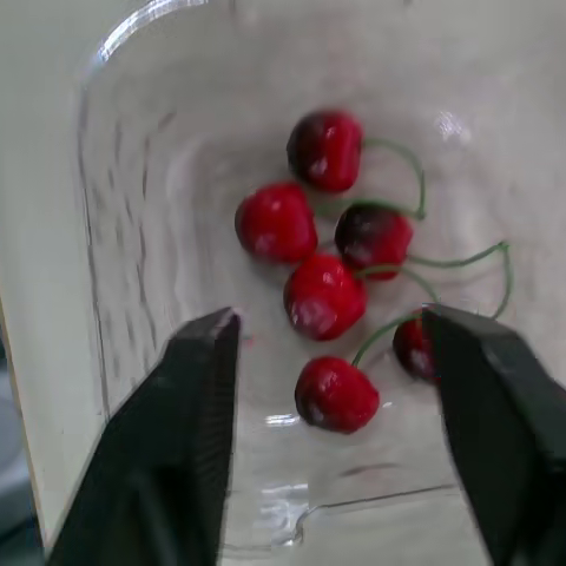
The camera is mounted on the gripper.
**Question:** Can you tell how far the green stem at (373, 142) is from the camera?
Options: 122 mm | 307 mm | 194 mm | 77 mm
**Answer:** 194 mm

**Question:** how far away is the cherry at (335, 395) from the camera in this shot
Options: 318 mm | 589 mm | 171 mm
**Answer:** 171 mm

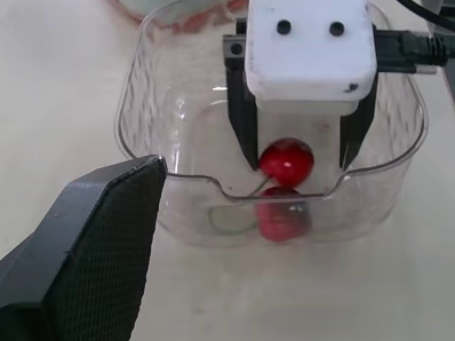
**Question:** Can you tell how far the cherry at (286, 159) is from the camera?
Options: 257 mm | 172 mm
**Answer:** 257 mm

